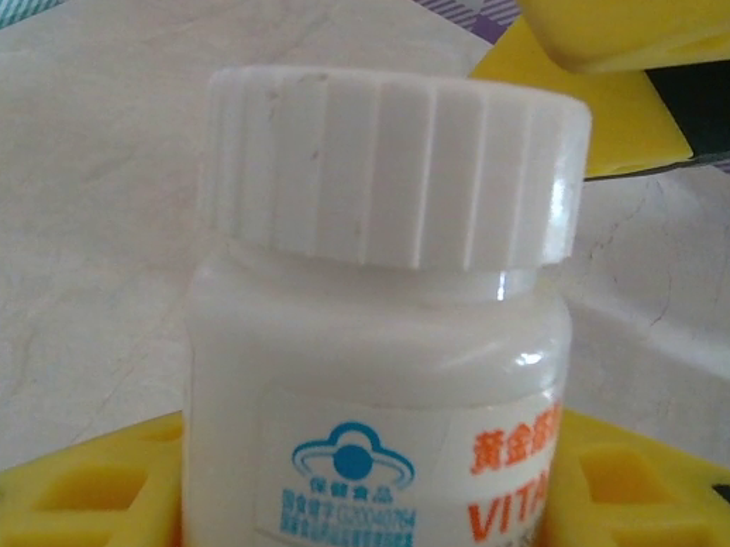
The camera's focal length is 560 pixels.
Prompt: Moving the small white plastic bottle toward the cap at [365, 168]: up or down, as seen in the picture? Format: JSON
Response: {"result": "up"}

Prompt: Is the cap at [365, 168] more than 4 cm wide? Format: JSON
Response: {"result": false}

